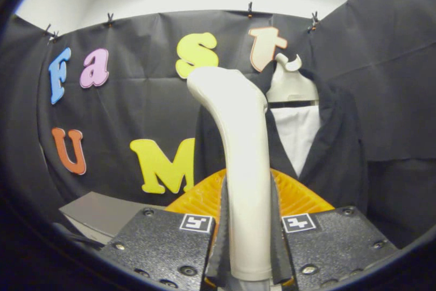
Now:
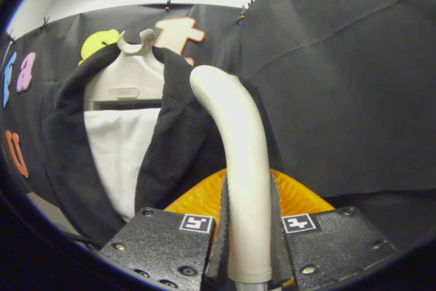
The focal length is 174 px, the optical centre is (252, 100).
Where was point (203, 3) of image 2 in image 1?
[281, 13]
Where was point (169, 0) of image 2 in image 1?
[250, 9]
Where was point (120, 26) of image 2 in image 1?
[212, 30]
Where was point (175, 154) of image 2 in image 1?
[333, 128]
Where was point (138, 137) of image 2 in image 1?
[308, 123]
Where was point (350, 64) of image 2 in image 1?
[397, 83]
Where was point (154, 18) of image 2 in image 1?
[242, 25]
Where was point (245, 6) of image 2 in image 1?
[314, 17]
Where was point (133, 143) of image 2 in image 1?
[305, 127]
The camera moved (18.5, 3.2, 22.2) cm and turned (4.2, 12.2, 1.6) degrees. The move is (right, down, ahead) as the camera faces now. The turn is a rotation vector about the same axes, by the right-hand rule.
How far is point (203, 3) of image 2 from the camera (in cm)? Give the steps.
In image 1: (281, 13)
Lens distortion: too large to triangulate
Depth by eye ≈ 69.1 cm
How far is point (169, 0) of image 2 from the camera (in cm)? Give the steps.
In image 1: (250, 9)
Lens distortion: too large to triangulate
Depth by eye ≈ 61.1 cm
